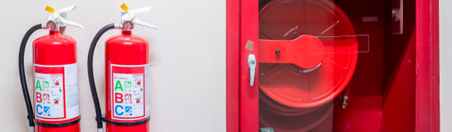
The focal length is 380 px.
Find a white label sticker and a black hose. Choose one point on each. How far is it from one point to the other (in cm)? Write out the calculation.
White label sticker: at (56, 92), depth ≈ 129.5 cm
Black hose: at (92, 75), depth ≈ 136.6 cm
Difference across the image ≈ 11.2 cm
Depth difference = 136.6 − 129.5 = 7.1 cm
Straight-line distance = √(difference across the image² + depth difference²) = √(11.2² + 7.1²) = 13.3 cm
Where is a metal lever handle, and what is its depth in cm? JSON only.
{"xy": [251, 68], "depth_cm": 139.1}
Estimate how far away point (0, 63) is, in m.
1.427
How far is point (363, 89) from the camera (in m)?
1.646
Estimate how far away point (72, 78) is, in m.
1.333
